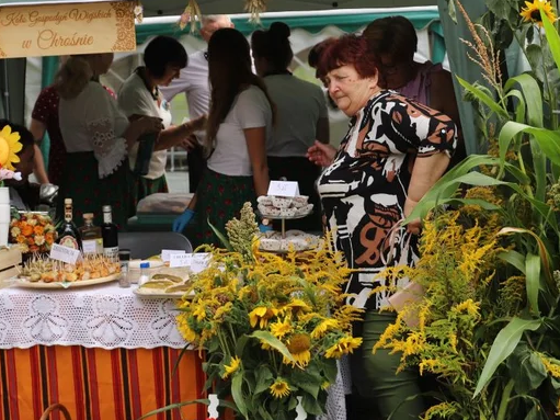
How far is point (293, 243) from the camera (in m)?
3.998
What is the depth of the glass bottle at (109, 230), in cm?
453.5
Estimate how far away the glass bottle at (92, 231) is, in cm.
448.8
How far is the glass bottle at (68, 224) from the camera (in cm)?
439.5
